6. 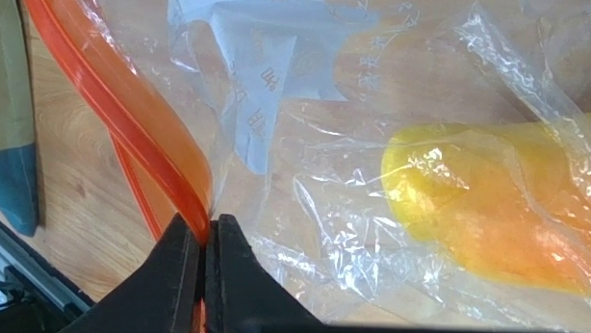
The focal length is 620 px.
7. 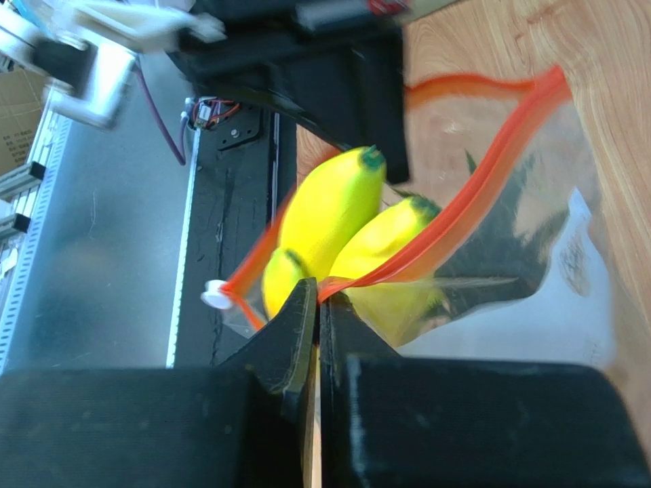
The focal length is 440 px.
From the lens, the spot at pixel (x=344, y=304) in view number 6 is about 363 millimetres away.
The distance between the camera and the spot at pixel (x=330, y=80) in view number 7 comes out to 204 millimetres.
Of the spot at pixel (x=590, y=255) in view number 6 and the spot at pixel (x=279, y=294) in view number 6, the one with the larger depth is the spot at pixel (x=590, y=255) in view number 6.
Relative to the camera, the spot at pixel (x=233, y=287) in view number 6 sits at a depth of 96 millimetres.
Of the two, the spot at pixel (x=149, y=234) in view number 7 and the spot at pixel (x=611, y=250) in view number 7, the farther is the spot at pixel (x=149, y=234) in view number 7.
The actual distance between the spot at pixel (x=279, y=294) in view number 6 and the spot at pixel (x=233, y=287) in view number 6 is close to 7 millimetres.
